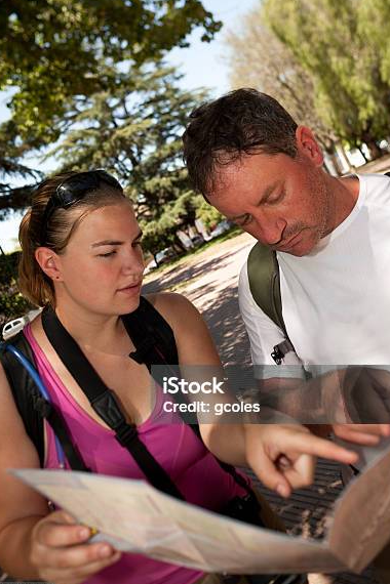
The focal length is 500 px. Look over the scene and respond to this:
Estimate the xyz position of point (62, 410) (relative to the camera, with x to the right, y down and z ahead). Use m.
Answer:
(-0.38, 0.34, 1.43)

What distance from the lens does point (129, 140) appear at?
28246 mm

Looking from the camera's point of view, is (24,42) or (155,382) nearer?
(155,382)

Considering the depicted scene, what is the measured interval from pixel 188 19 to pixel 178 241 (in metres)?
25.6

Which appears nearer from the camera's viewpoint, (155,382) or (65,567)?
(65,567)

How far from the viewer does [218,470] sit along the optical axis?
1.58 meters

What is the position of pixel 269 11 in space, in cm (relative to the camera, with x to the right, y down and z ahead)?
(365, -1376, 2437)

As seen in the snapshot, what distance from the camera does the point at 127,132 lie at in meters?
27.8

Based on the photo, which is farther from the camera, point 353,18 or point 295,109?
point 295,109

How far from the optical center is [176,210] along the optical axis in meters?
28.9

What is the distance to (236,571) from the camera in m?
0.84

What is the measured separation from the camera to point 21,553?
3.51ft

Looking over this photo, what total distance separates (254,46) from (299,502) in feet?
93.5

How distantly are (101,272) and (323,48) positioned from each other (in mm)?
25954

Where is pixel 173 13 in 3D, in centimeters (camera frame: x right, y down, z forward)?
(-31, -410, 733)

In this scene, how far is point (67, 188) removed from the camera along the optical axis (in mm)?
1659

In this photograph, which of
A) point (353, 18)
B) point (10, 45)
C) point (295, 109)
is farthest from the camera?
point (295, 109)

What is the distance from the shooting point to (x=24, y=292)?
1.91m

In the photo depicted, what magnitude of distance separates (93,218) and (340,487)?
2627mm

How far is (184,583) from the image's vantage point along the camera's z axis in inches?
54.7

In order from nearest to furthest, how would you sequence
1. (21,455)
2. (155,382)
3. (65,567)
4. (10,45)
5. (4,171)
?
(65,567) < (21,455) < (155,382) < (10,45) < (4,171)

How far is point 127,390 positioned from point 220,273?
15.4 meters

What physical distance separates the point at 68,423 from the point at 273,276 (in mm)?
837
